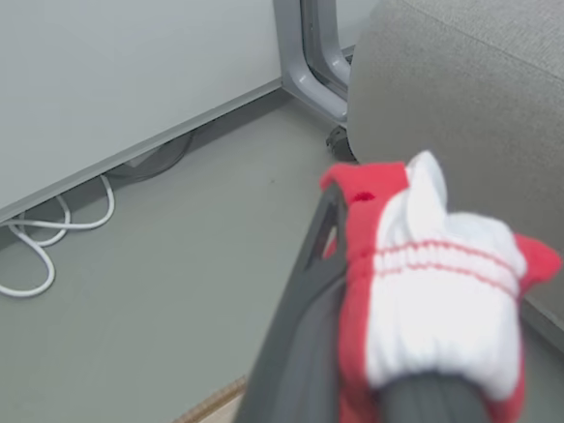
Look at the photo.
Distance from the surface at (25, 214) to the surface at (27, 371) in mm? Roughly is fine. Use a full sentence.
The surface at (27, 371) and the surface at (25, 214) sit about 251 millimeters from each other.
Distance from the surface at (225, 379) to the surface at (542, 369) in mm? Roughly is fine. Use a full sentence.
The surface at (542, 369) and the surface at (225, 379) sit about 362 millimeters from each other.
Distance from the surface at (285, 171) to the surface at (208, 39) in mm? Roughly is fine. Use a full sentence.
The surface at (208, 39) and the surface at (285, 171) sit about 233 millimeters from each other.
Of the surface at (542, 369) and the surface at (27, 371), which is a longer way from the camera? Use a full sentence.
In this photo, of the surface at (542, 369) and the surface at (27, 371), the more distant one is the surface at (27, 371).
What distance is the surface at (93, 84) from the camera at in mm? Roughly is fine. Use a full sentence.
Measured from the camera, the surface at (93, 84) is 637 millimeters away.
